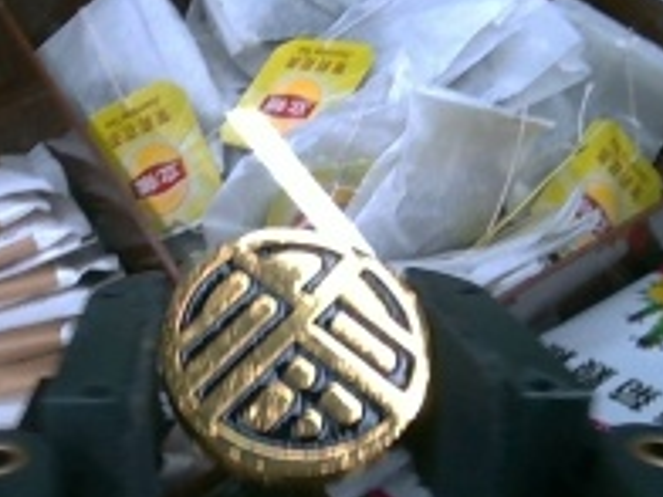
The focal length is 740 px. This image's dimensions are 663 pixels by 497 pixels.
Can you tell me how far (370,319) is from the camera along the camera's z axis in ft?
0.305

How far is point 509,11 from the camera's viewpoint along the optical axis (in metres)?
0.166

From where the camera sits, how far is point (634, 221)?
147 millimetres

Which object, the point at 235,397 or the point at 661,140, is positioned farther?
the point at 661,140

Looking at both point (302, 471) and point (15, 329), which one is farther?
point (15, 329)

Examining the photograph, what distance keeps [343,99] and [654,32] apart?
74 mm

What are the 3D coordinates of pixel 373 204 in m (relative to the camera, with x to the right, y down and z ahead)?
(0.008, -0.009, 0.148)

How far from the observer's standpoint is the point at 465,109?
6.01 inches

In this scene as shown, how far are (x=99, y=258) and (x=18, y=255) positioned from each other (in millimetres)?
16

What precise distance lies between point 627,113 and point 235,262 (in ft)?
0.386

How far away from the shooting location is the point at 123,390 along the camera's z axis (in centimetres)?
7.1

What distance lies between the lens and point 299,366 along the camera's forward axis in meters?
0.089

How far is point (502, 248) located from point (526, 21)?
57mm

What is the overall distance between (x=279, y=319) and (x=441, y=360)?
20 millimetres

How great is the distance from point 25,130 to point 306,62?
75 mm

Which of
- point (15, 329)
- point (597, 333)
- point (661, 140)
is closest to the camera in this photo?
point (15, 329)

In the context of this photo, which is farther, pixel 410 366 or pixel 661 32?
pixel 661 32

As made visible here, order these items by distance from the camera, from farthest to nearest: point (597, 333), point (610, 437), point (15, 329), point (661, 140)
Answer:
1. point (661, 140)
2. point (597, 333)
3. point (15, 329)
4. point (610, 437)

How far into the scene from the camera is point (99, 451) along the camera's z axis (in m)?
0.069

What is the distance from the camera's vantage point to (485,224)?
157 mm

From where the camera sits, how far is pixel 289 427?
0.283ft

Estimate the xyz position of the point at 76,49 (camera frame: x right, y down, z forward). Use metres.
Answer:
(-0.062, -0.048, 0.172)

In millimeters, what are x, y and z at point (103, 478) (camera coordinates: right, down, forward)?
(-22, 23, 69)
